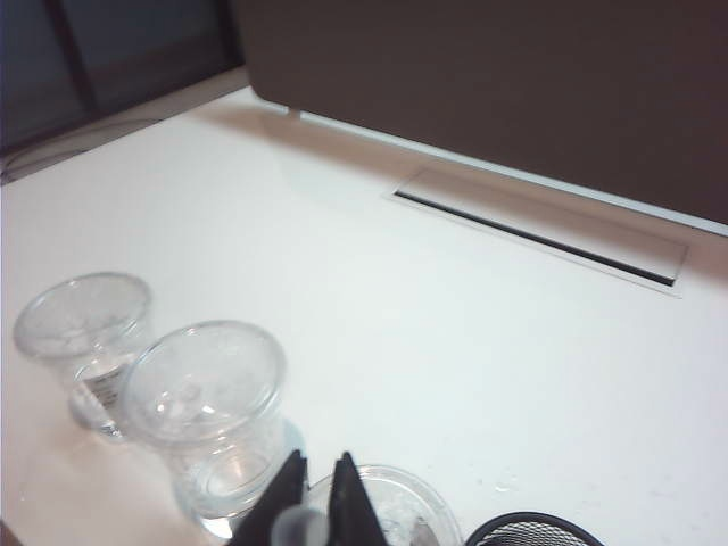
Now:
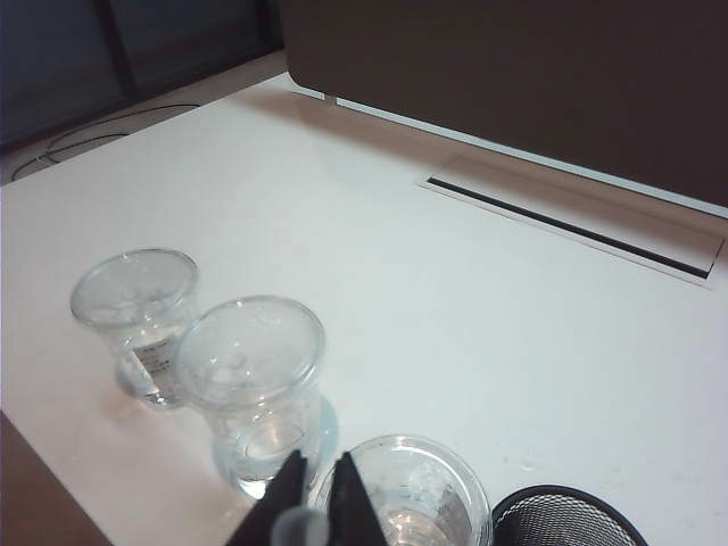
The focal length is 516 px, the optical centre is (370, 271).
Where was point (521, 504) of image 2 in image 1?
[495, 533]
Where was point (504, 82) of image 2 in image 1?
[468, 95]
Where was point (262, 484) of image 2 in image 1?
[224, 520]
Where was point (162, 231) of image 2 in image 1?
[119, 252]
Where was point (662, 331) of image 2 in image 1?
[631, 341]
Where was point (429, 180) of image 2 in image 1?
[395, 193]
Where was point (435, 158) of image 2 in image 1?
[401, 171]
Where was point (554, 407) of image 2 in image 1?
[527, 423]
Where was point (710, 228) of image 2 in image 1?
[673, 235]
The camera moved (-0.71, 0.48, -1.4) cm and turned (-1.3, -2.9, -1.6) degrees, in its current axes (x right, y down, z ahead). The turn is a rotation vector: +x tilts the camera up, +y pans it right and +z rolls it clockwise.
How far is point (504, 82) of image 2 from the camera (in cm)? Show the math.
In image 1: (468, 95)
Lens distortion: small
Corrected for the turn = (468, 95) rotated by (1.3, 2.9, 1.6) degrees = (501, 83)
Disparity in x = 501 - 504 = -3 px, too small to triangulate
Depth: about 74.7 cm
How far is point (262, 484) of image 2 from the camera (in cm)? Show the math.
In image 1: (224, 520)
Lens distortion: small
Corrected for the turn = (224, 520) rotated by (1.3, 2.9, 1.6) degrees = (247, 499)
Disparity in x = 247 - 262 = -15 px
Pixels from centre = 247 - 370 = -123 px
Depth = (focal length * move right - pixels from centre * move ahead) / disparity = (516 * (-0.71) - (-123) * (-1.4)) / (-15) = (-366.36 - 172.2) / (-15) = -538.56 / (-15) = 35.9 cm
